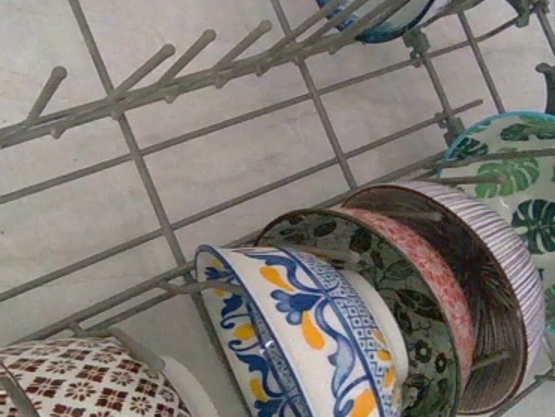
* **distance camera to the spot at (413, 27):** 30 centimeters
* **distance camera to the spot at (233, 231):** 33 centimeters
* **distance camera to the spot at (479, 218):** 24 centimeters
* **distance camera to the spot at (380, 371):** 21 centimeters
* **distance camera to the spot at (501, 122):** 31 centimeters
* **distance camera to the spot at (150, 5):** 34 centimeters
